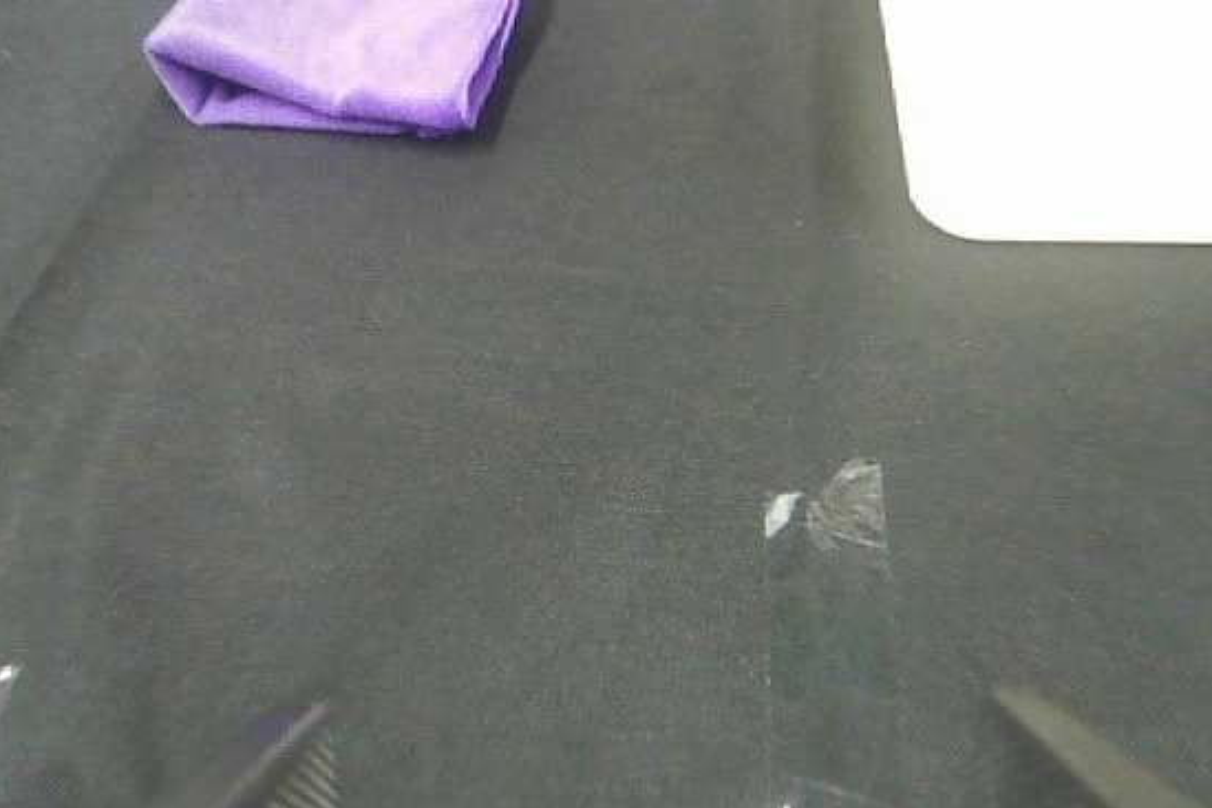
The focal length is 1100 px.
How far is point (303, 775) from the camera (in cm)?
10.8
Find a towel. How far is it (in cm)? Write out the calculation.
Pixel: (296, 65)
Edge pixels: (155, 68), (497, 68)
Size in the image = 497 - 155 = 342 px
True size ≈ 15.5 cm
Distance = focal length × true size / size in the image = 1100 × 15.5 / 342 = 49.9 cm
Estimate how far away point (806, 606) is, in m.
0.375
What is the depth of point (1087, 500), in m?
0.396
